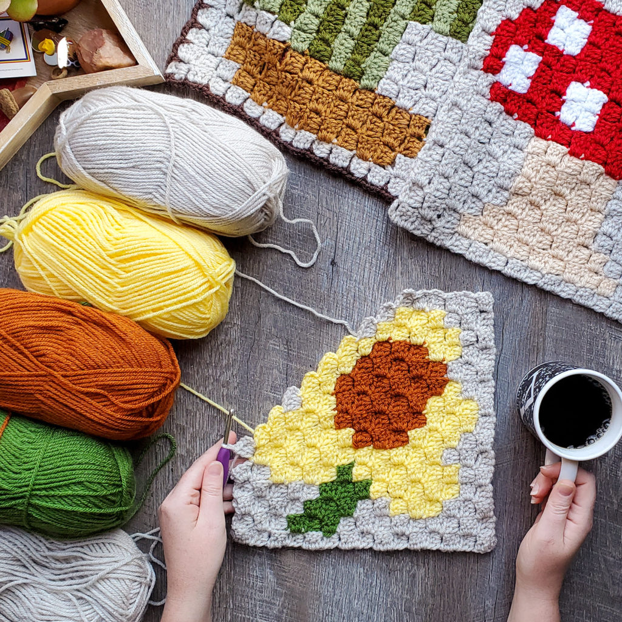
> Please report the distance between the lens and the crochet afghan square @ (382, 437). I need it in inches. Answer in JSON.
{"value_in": 38.1}
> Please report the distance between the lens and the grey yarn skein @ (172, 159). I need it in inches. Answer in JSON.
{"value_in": 35.7}
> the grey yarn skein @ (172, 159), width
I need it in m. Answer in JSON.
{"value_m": 0.121}
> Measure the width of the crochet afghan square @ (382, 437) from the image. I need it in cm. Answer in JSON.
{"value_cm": 26.9}
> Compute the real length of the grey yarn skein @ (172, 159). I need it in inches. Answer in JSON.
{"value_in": 9.4}
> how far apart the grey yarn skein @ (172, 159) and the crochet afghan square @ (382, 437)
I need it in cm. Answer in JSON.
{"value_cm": 36.8}
